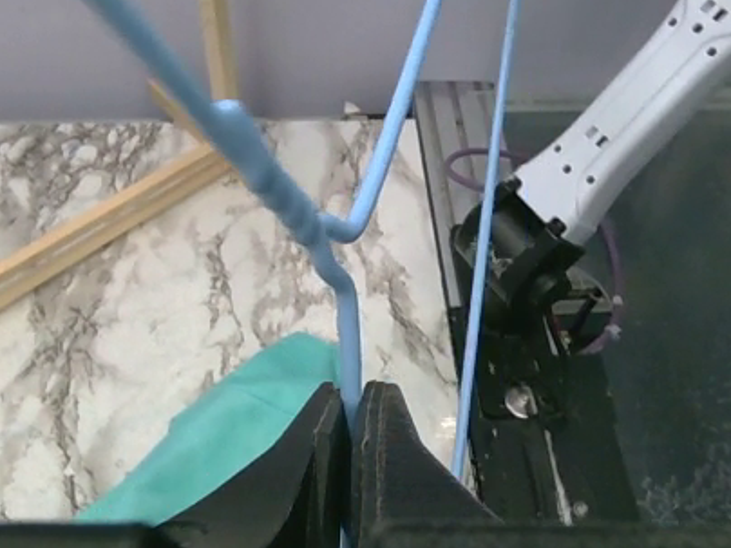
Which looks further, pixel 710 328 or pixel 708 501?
pixel 710 328

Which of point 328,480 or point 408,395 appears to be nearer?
point 328,480

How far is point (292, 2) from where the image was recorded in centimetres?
70.8

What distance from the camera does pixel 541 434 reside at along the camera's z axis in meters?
0.57

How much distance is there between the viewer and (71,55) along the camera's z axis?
0.74 metres

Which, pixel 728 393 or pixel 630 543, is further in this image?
pixel 728 393

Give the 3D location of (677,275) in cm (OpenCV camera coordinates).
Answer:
(30.1, 0.2, 67.3)

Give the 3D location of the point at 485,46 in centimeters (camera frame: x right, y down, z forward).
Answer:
(12.9, -24.3, 76.6)

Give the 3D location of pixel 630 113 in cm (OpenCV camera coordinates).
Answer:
(17.4, -10.6, 46.5)

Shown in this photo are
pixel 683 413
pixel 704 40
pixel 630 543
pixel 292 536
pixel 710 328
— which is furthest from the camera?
pixel 710 328

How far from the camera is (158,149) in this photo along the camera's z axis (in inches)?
28.94

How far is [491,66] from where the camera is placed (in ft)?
2.58

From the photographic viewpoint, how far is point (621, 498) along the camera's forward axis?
1.783 feet

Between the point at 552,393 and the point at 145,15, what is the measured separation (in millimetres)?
523

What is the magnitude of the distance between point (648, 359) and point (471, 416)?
0.575 feet

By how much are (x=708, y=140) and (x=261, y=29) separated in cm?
49.9

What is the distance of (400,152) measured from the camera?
0.75 meters

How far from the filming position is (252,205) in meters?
0.70

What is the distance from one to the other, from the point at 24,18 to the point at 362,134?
345 mm

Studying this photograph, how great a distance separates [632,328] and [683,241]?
0.13 meters

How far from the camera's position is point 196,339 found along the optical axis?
610mm

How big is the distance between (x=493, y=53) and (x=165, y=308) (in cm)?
43.7

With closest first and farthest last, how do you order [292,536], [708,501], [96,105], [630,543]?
[630,543]
[292,536]
[708,501]
[96,105]
